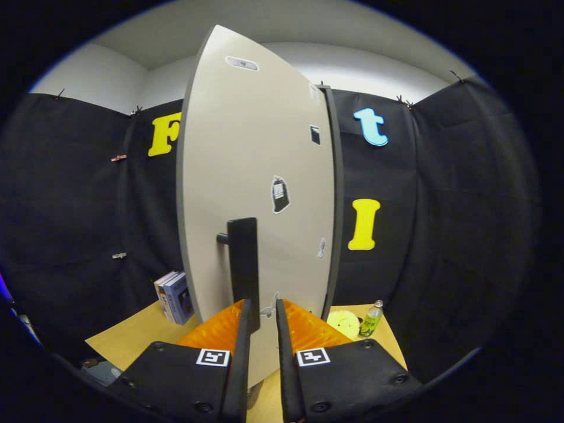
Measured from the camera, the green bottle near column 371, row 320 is 52.0 cm away.
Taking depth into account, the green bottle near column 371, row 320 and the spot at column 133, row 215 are 131.1 cm apart.
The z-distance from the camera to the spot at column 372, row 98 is 87.8 cm.
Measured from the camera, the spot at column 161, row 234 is 91.1 cm away.
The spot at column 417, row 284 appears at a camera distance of 84.4 cm.
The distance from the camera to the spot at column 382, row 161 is 91.4 cm.
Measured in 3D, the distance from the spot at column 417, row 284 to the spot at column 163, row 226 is 150.4 cm.
